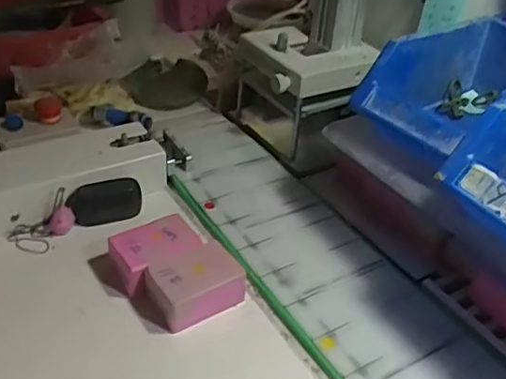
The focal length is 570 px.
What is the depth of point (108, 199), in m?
0.545
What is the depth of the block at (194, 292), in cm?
46.1
